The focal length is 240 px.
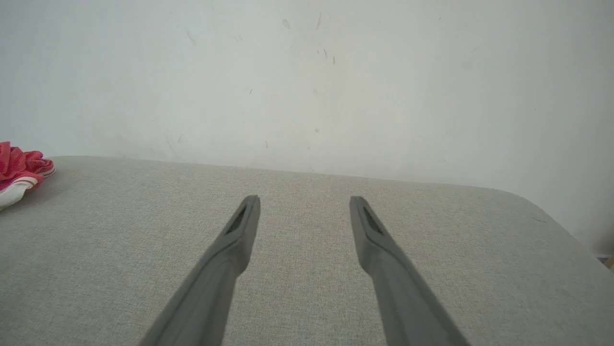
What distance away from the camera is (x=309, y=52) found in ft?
1.566

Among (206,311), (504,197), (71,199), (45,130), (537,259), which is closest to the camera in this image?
(206,311)

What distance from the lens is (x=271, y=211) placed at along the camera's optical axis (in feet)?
1.136

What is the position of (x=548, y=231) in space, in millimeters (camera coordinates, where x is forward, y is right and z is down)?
(357, 385, 95)

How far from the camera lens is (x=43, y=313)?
0.208 meters

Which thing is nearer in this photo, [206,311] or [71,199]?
[206,311]

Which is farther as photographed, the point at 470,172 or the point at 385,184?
the point at 470,172

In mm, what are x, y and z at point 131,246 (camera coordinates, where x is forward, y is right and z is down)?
(276, -204, 88)

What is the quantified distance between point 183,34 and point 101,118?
340 millimetres

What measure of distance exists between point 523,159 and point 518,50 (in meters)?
0.253

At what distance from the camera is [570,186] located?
55.7 centimetres

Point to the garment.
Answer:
[19, 175]

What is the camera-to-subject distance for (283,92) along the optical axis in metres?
0.526

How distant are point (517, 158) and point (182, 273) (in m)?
0.705

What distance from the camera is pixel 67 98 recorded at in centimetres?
59.1

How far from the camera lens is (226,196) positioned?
375 millimetres

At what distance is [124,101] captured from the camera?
57.9 cm

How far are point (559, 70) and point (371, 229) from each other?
0.631 m
